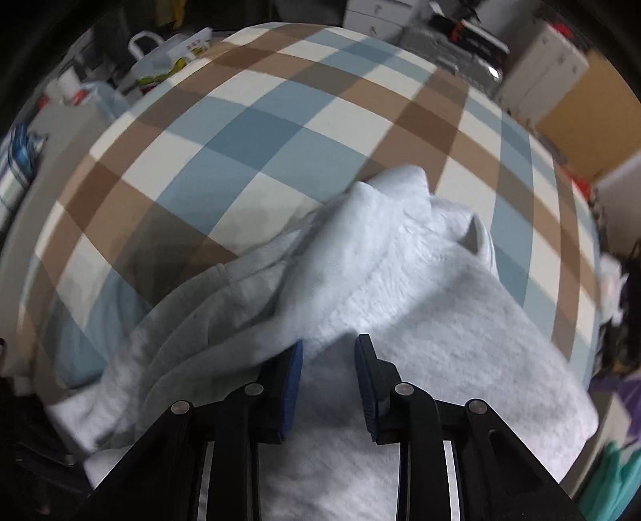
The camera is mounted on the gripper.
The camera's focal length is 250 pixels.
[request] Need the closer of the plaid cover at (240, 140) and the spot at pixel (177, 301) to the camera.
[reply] The spot at pixel (177, 301)
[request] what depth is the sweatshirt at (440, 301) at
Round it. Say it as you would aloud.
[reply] Fourteen centimetres
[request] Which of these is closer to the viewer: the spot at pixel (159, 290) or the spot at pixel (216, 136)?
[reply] The spot at pixel (159, 290)
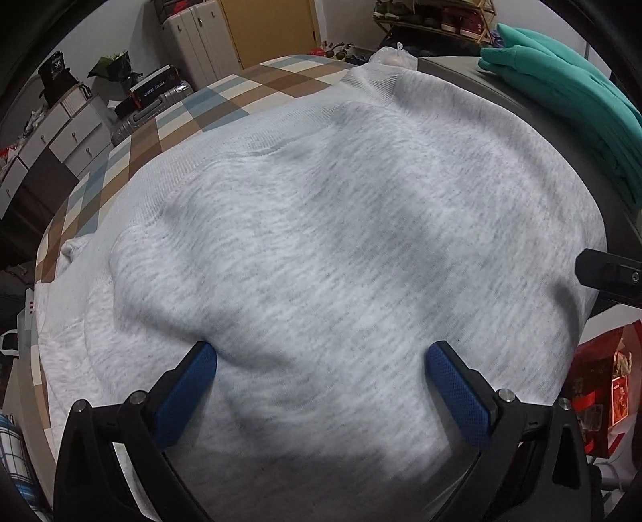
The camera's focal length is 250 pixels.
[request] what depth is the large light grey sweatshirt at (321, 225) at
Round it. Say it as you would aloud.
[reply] Thirteen centimetres
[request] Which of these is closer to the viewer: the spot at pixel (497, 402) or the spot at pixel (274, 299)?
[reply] The spot at pixel (497, 402)
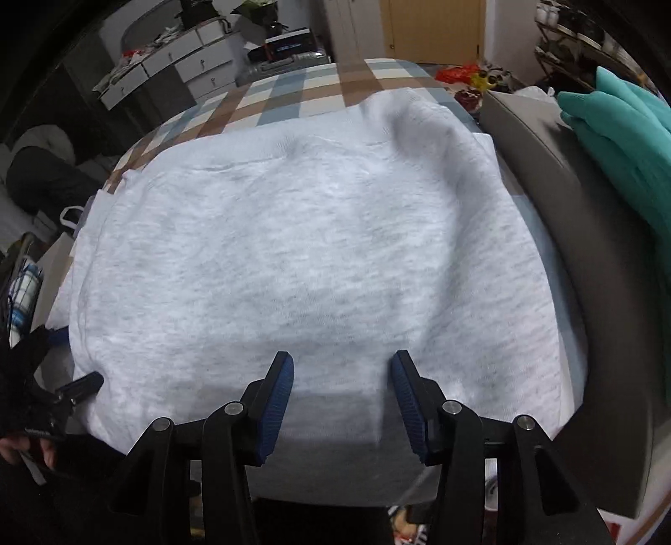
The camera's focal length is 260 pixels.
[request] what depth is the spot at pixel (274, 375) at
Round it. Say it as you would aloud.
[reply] Ten centimetres
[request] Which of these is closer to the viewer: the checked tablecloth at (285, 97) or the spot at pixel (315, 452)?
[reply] The spot at pixel (315, 452)
